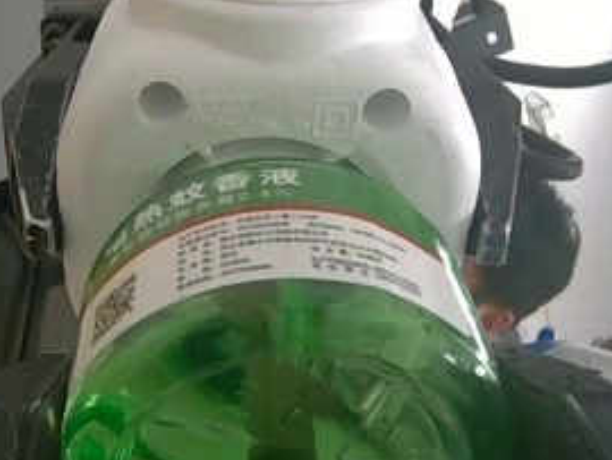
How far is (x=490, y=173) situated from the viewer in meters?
0.125

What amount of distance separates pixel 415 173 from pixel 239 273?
0.136 ft

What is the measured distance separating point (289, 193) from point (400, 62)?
0.030 m

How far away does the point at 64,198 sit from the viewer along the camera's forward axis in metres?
0.113

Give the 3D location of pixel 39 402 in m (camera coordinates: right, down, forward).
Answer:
(-0.024, 0.015, 0.077)

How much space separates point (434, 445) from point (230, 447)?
19mm

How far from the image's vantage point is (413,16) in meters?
0.118

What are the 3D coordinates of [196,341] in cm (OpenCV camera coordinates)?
(-1.0, 0.9, 7.6)

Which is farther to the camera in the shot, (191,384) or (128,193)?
(128,193)

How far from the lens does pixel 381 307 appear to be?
0.078 meters

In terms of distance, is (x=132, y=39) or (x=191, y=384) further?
(x=132, y=39)

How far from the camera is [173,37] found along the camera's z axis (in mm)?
106

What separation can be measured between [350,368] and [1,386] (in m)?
0.032

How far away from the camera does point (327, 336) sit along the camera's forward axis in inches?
3.03

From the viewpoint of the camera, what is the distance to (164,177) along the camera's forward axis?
0.103 metres

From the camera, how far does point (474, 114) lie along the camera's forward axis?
13.2 cm

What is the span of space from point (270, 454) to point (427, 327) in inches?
0.73

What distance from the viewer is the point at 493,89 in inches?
5.40

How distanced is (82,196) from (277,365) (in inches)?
1.76

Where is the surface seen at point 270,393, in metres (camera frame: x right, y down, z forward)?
(-0.003, 0.014, 0.079)
